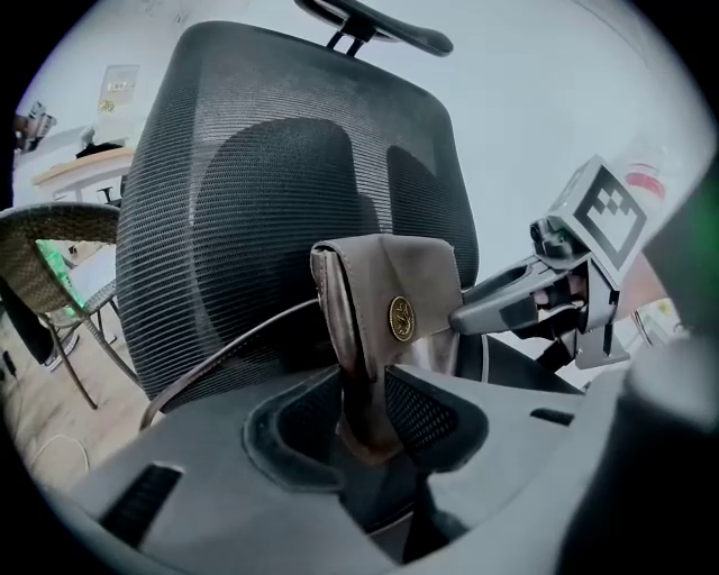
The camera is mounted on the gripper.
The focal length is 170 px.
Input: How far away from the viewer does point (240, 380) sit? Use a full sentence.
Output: The camera is separated from point (240, 380) by 10.2 centimeters.
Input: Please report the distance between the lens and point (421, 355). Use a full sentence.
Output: From the viewpoint of this photo, point (421, 355) is 13.1 centimeters away.
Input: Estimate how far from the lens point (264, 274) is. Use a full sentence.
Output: The distance between the lens and point (264, 274) is 10.6 centimeters.
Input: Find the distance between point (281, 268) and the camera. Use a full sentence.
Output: Point (281, 268) sits 11.3 centimeters from the camera.
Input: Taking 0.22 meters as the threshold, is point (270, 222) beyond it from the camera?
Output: No
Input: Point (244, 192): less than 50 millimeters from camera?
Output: No
